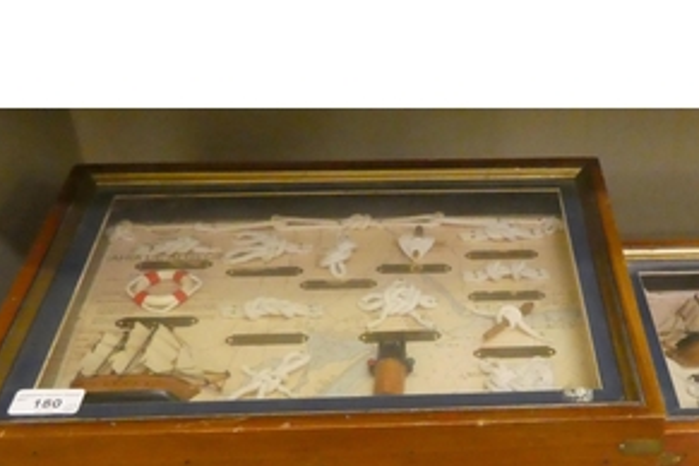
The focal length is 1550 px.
Prompt: Tell me how far into the scene the point at (308, 423) sits, measured from the camera.
Response: 0.931 m

Prompt: Estimate depth: the white rope knot at (270, 308).
Response: 1.060 m

Prompt: I want to know how far the large mahogany box at (315, 411) is from the camera.
Response: 0.941 m

Prompt: Give me the range from the camera to the point at (219, 299).
Response: 1.068 m

Prompt: How far is the point at (683, 431) from where the picture was taken?
Response: 1.043 m

Prompt: What is the depth value of the point at (544, 431)?
Response: 0.941 m

